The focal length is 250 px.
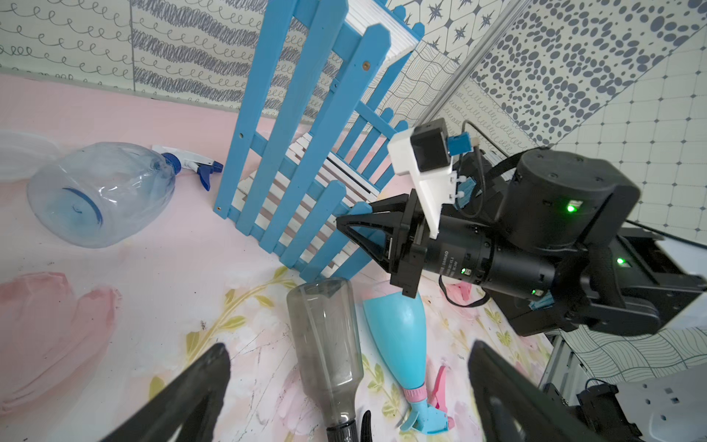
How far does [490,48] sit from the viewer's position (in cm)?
74.1

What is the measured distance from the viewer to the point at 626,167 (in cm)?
56.5

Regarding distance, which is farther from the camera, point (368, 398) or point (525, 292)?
point (368, 398)

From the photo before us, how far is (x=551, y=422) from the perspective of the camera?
59 mm

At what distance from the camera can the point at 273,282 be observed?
1.134 feet

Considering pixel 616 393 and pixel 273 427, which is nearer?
pixel 273 427

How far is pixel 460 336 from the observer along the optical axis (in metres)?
0.480

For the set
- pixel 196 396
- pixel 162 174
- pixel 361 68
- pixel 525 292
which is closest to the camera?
pixel 196 396

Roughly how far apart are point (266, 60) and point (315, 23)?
0.066 meters

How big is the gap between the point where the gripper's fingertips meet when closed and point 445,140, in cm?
15.4

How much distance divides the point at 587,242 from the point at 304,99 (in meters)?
0.252

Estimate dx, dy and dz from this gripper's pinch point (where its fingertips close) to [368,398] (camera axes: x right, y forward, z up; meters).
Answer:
(0.025, 0.231, -0.176)

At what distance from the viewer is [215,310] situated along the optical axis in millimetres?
290

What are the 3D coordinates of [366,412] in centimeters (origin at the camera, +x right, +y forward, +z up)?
(2.0, 28.7, -21.4)

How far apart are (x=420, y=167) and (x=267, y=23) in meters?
0.170

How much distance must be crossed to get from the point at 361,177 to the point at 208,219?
11.69 inches

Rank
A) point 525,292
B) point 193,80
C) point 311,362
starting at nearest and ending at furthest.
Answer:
point 525,292 < point 311,362 < point 193,80

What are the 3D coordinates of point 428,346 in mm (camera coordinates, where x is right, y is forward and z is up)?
(137, 427, -212)

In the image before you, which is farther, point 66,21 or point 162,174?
point 66,21

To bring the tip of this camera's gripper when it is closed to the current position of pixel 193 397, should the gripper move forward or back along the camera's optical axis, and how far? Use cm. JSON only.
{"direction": "back", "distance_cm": 2.0}

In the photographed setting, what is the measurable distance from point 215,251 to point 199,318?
8.1 cm

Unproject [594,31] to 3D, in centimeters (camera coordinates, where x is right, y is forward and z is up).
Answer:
(57.7, 58.0, 40.3)

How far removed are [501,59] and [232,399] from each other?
955 mm

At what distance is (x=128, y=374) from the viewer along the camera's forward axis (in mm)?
226

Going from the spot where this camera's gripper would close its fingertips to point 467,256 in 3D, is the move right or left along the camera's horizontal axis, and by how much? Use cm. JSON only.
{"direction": "right", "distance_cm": 10.8}

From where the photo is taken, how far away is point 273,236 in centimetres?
33.9

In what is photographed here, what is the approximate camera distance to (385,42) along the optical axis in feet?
0.565
